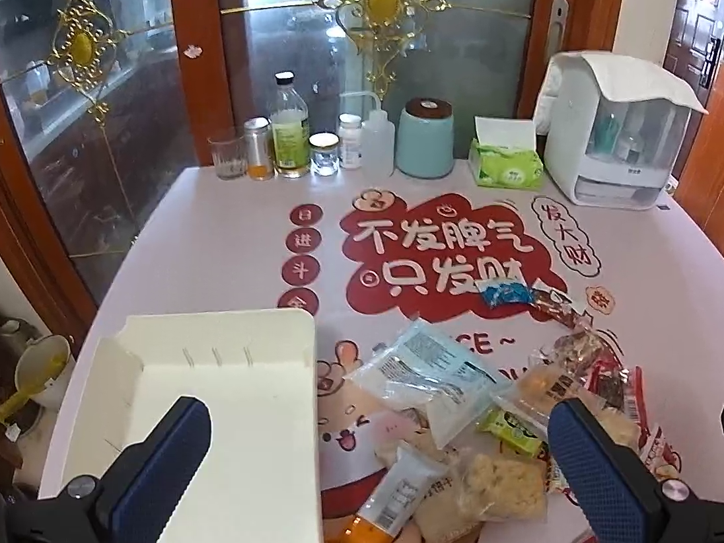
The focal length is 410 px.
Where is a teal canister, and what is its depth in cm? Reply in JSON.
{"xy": [427, 136], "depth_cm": 68.5}
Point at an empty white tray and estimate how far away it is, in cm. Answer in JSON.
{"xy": [245, 532], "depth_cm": 31.6}
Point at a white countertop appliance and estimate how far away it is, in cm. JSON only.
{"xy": [615, 136], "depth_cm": 60.6}
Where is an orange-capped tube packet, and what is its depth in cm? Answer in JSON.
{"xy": [387, 512], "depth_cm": 31.5}
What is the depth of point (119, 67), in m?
0.64
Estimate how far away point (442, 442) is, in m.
0.36
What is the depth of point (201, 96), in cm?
68.0
